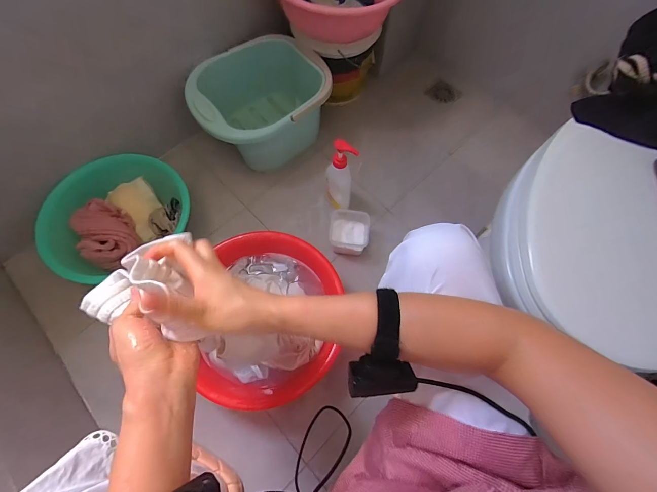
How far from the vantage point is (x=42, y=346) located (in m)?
0.710

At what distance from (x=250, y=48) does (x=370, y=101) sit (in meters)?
0.410

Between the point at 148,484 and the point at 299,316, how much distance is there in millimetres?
177

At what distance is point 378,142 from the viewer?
40.69 inches

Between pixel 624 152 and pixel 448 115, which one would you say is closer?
pixel 624 152

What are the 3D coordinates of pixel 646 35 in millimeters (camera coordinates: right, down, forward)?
(485, -323, 466)

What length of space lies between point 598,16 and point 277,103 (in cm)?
99.2

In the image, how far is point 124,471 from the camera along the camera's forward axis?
245 mm

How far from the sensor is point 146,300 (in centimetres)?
25.3

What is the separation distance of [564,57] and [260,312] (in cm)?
127.0

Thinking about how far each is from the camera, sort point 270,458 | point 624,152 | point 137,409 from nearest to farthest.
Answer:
1. point 137,409
2. point 624,152
3. point 270,458

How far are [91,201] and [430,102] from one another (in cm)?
109.0

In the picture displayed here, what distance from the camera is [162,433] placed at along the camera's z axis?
262mm

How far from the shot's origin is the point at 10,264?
834 millimetres

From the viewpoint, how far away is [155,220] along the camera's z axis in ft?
2.674

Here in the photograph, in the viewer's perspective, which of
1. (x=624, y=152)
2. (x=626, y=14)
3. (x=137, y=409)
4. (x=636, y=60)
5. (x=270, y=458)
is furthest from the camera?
(x=626, y=14)

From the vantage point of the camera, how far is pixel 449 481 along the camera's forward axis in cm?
33.9

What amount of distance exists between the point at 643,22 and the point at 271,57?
824mm

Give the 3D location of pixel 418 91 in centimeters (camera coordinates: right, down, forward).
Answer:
(32.1, -55.0, 108.8)

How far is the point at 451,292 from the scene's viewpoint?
349 millimetres

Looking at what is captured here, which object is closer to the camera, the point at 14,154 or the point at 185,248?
the point at 185,248

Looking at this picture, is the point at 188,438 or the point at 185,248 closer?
the point at 188,438

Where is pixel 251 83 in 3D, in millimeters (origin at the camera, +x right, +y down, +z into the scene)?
(-245, -515, 966)
